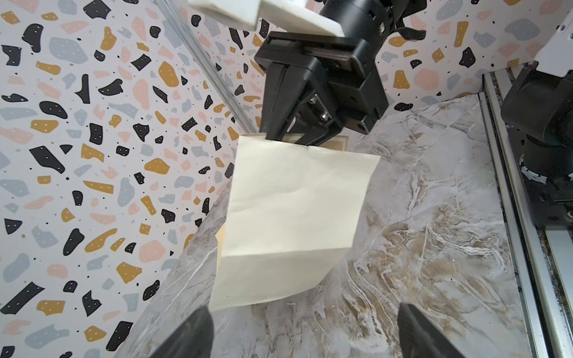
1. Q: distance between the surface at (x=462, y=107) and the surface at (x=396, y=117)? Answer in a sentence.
The vector from the surface at (x=462, y=107) to the surface at (x=396, y=117) has a length of 0.142 meters.
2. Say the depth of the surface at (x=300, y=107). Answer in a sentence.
The surface at (x=300, y=107) lies at roughly 0.197 meters from the camera.
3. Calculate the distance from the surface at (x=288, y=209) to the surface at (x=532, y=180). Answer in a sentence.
Measured point to point, the surface at (x=288, y=209) and the surface at (x=532, y=180) are 0.386 meters apart.
